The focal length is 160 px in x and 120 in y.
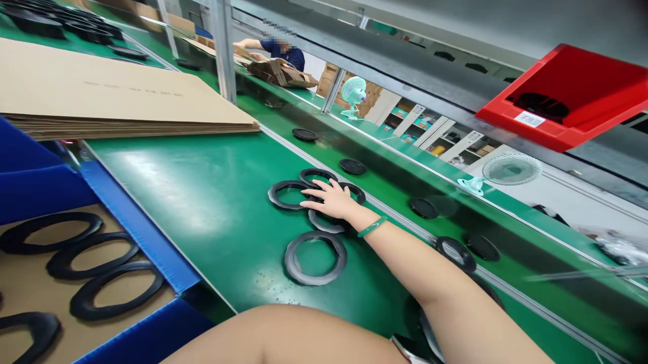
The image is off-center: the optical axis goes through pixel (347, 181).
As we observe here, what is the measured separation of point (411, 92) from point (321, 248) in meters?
0.476

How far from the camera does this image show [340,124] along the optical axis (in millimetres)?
1039

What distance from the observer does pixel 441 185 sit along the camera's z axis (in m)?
1.009

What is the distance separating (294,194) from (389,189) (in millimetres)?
357

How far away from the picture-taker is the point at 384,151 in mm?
927

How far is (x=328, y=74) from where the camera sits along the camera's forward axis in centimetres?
146.2

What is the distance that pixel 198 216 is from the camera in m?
0.730

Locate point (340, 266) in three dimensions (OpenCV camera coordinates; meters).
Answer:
(-0.014, 0.215, 0.302)

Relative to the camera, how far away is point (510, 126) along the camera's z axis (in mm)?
269

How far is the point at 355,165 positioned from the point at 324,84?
1.475 meters

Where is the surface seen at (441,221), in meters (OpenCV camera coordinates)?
(0.347, 0.193, 0.581)

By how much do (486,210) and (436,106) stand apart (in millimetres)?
910

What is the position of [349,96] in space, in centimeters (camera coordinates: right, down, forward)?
(1.5, -83.1, 116.2)

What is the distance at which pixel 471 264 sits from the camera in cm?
43.7

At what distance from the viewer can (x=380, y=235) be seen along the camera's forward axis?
304 mm

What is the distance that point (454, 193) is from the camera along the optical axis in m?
1.051
